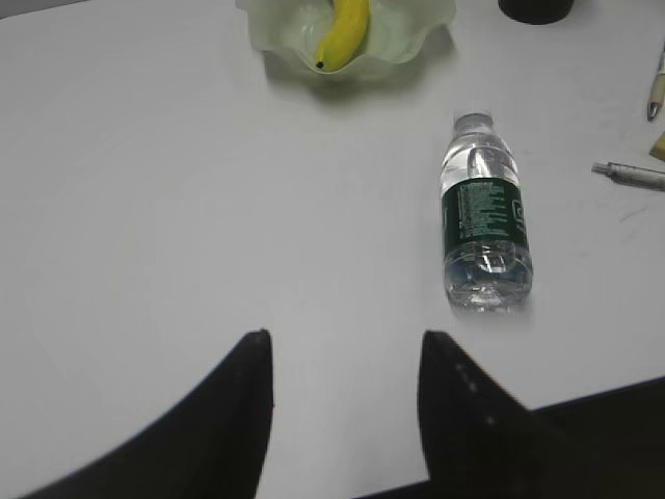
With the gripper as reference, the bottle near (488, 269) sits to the right.
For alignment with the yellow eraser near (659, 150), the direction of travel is right.
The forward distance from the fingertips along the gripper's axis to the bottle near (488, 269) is two hundred twelve millimetres.
